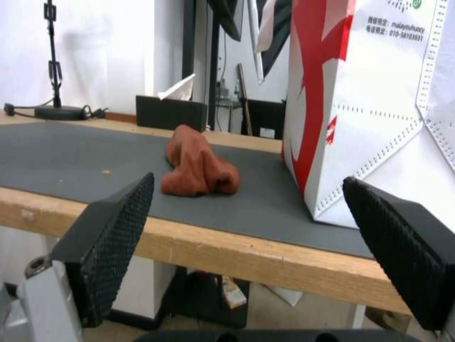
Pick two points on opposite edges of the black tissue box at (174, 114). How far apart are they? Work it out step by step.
Real size ≈ 24.3 cm
Endpoints: (136, 110), (206, 118)
Apparent size = √((206 − 136)² + (118 − 110)²) = 70 px
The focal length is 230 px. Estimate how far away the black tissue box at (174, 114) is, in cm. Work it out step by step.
Depth = focal length × real size / apparent size = 230 × 24.3 / 70 = 79.8 cm
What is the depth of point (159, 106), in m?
0.79
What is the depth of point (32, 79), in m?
0.98
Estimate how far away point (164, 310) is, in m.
1.14
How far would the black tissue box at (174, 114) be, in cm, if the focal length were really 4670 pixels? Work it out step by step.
Depth = focal length × real size / apparent size = 4670 × 24.3 / 70 = 1621.2 cm
